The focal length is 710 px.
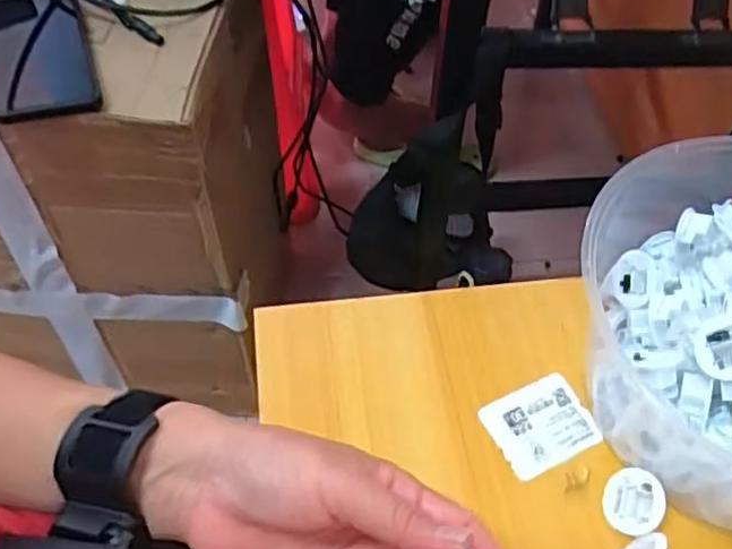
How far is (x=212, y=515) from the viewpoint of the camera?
0.300m

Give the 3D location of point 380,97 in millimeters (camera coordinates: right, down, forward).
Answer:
(27, -279, 1151)

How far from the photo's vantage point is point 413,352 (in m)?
0.419

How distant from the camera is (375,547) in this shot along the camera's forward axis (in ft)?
1.039

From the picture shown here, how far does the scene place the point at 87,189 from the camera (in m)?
0.643

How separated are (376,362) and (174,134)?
0.881ft

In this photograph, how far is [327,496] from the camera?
0.933 ft

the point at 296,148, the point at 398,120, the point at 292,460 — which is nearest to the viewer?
the point at 292,460

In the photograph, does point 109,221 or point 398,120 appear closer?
point 109,221

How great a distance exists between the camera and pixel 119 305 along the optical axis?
779 millimetres

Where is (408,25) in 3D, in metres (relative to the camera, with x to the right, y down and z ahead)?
(0.057, -0.313, 0.914)

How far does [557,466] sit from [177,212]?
42.1 cm

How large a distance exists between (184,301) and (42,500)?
0.450 metres

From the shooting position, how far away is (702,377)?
36.0 centimetres

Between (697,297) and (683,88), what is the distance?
3.107ft

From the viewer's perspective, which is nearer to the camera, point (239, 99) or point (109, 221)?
point (109, 221)

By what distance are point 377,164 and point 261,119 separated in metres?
0.428

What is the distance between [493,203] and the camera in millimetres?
806

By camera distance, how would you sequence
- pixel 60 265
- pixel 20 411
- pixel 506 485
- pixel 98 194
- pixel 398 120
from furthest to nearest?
1. pixel 398 120
2. pixel 60 265
3. pixel 98 194
4. pixel 506 485
5. pixel 20 411

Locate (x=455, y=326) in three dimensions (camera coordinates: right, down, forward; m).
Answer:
(0.055, 0.032, 0.428)

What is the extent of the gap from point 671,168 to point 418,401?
0.658 ft

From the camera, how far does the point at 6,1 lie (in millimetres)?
659
